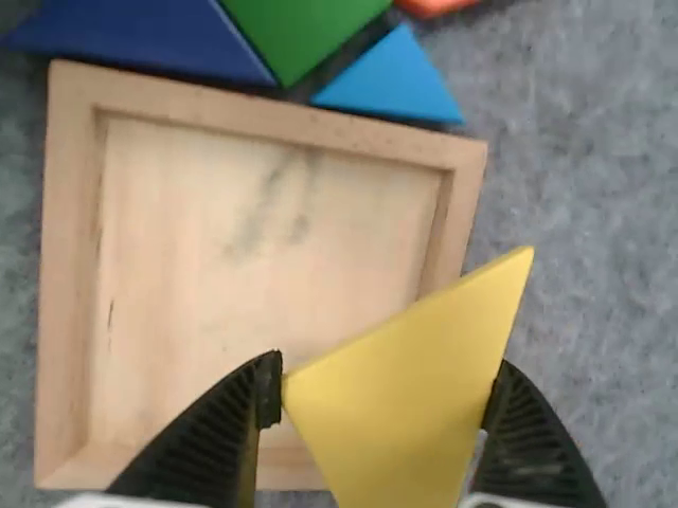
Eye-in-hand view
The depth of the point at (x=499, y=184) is 16.5 cm.
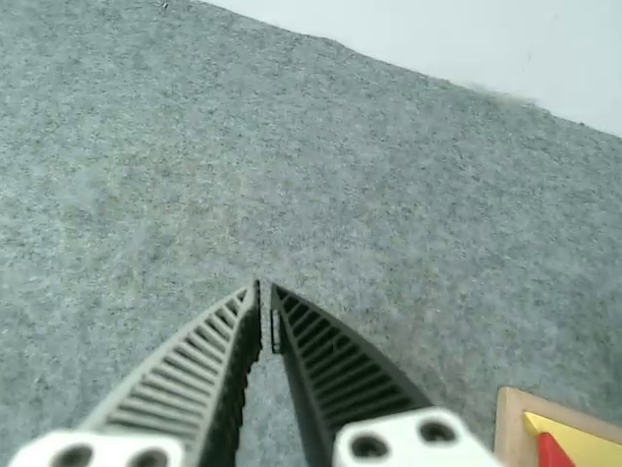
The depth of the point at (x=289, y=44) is 28.9 cm.
